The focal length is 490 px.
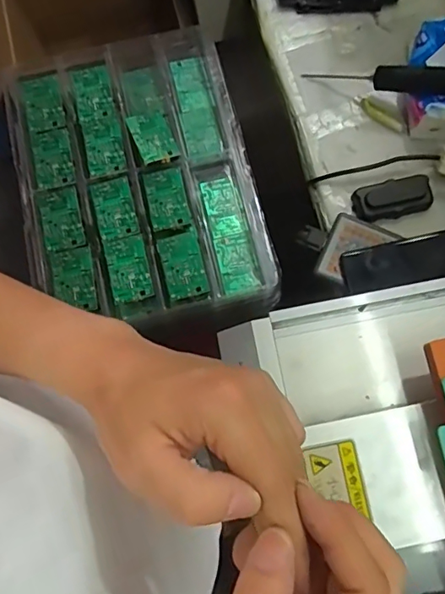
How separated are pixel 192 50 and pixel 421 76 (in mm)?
415

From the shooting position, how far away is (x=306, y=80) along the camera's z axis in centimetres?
72.6

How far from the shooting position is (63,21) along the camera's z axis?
1.130m

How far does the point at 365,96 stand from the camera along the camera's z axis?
716 mm

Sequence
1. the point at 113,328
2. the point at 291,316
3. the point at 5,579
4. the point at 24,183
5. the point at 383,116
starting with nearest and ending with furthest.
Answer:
the point at 5,579
the point at 113,328
the point at 291,316
the point at 383,116
the point at 24,183

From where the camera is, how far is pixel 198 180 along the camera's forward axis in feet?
2.695

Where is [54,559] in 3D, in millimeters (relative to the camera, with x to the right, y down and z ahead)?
(-86, 135, 263)

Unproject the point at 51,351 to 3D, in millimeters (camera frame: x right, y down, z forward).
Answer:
(-96, 31, 287)

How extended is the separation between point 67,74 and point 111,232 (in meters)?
0.306

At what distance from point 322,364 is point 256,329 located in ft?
0.253

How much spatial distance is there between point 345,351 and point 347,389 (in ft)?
0.126

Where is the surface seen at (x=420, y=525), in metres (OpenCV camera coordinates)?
(0.181, 0.209, 0.449)

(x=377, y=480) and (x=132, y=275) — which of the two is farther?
(x=132, y=275)

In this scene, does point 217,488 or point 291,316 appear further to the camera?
point 291,316

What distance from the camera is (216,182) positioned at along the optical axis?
812 millimetres

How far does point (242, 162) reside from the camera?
0.806 m

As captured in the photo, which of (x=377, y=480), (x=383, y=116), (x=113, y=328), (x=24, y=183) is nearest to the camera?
(x=113, y=328)

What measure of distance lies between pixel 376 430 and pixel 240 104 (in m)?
0.782

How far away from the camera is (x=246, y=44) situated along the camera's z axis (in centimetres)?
94.7

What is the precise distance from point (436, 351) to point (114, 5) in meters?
1.061

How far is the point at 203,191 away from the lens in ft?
2.669

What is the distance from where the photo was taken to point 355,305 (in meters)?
0.515

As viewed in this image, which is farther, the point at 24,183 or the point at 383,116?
the point at 24,183
